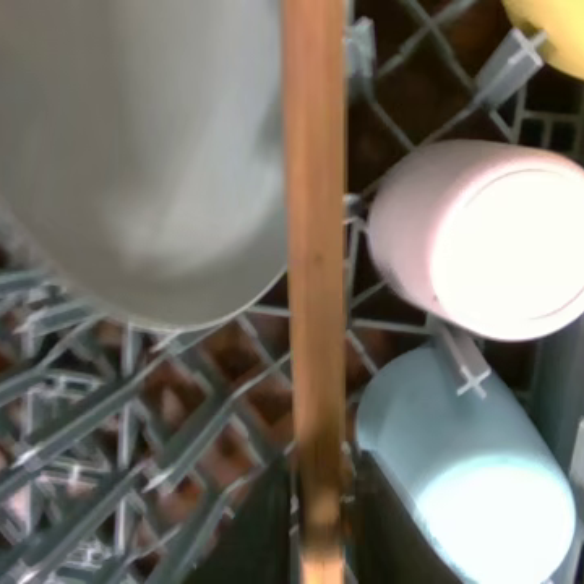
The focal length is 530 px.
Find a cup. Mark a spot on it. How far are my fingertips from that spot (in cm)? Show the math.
Where the fingertips would meet: pixel (322, 479), depth ≈ 9.5 cm
Cup: pixel (490, 211), depth ≈ 15.0 cm
Forward = object depth − fingertip depth = 15.0 − 9.5 = 5.5 cm
Right of the fingertips ≈ 4.7 cm
Down from the fingertips ≈ -5.7 cm
Straight-line distance = √(forward² + right² + down²) = √(5.5² + 4.7² + (-5.7)²) = 9.2 cm
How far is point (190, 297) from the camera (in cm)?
16.3
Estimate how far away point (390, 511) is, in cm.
6.9
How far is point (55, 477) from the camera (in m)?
0.288
